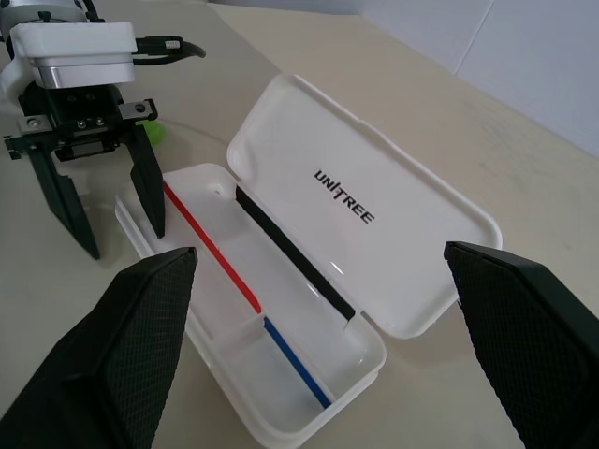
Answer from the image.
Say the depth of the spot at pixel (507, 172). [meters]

about 0.508 m

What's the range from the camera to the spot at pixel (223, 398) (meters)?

about 0.199 m

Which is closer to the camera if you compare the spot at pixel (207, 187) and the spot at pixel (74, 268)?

the spot at pixel (74, 268)

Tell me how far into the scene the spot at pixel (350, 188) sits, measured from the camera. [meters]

about 0.240 m

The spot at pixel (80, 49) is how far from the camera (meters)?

about 0.165 m

